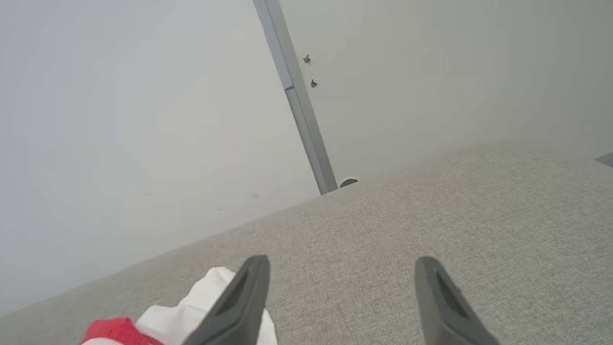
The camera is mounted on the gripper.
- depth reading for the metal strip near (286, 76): 577 millimetres.
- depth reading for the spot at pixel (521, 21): 629 millimetres.
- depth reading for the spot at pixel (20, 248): 571 millimetres.
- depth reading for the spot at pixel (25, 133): 523 millimetres.
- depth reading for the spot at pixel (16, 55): 493 millimetres.
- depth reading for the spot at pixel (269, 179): 608 millimetres.
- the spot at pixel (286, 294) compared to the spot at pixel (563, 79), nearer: The spot at pixel (286, 294).
